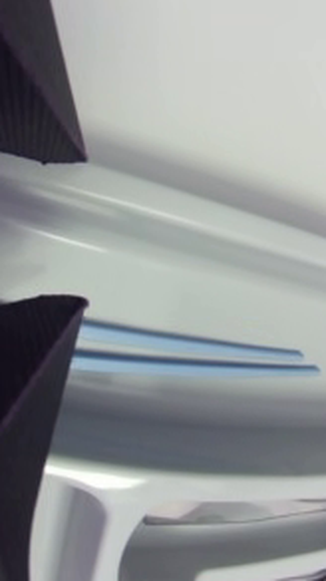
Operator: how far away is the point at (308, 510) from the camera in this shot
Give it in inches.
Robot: 8.4
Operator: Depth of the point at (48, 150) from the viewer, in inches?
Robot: 4.5
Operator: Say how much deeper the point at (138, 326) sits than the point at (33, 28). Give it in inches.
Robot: 4.1
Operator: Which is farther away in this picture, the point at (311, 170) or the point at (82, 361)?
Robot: point at (311, 170)
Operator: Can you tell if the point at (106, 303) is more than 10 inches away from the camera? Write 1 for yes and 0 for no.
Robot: 0
